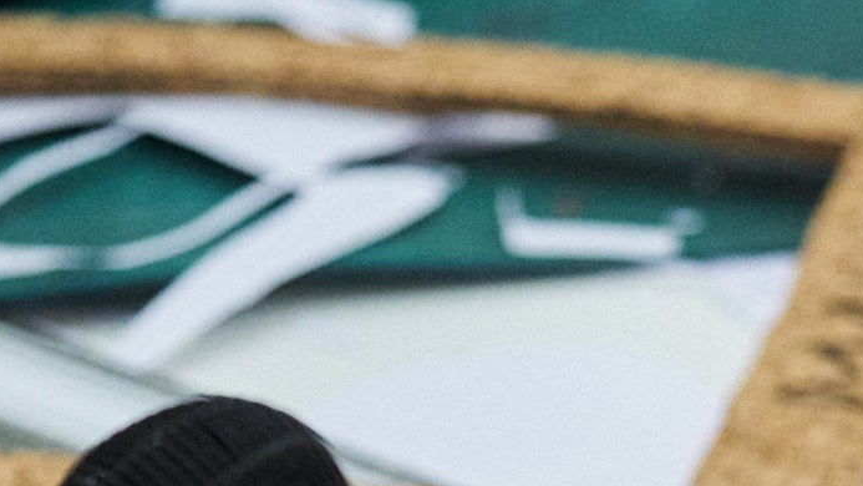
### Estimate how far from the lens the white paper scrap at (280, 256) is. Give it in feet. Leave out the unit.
4.4

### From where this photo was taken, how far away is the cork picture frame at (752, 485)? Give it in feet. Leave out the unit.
4.1

